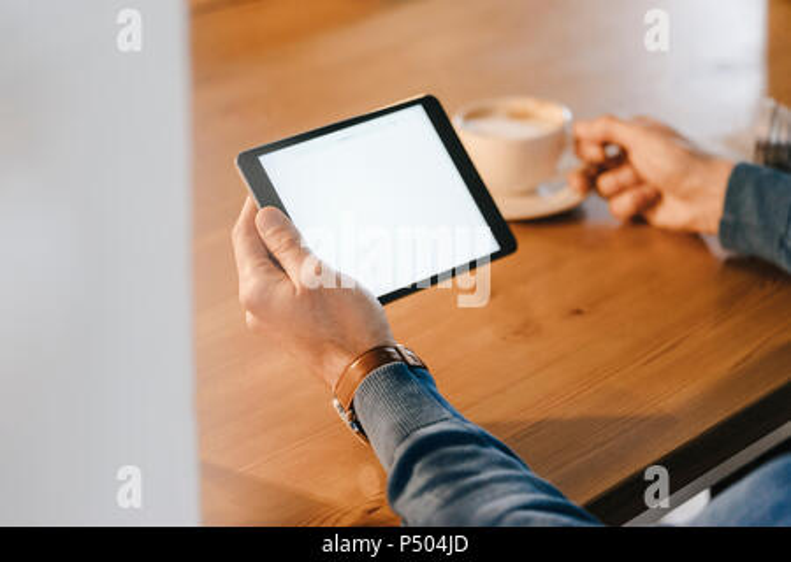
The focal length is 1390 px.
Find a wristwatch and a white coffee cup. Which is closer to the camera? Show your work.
Wristwatch: pixel (361, 374), depth ≈ 98.2 cm
White coffee cup: pixel (514, 141), depth ≈ 119.1 cm
Compare the depths: 98.2 < 119.1
Answer: wristwatch
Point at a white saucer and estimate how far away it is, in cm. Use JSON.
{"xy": [538, 201], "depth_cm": 123.6}
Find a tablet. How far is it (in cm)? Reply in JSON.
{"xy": [385, 197], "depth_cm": 107.9}
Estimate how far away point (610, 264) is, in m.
1.177
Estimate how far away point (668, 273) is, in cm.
116.2
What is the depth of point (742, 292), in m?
1.139
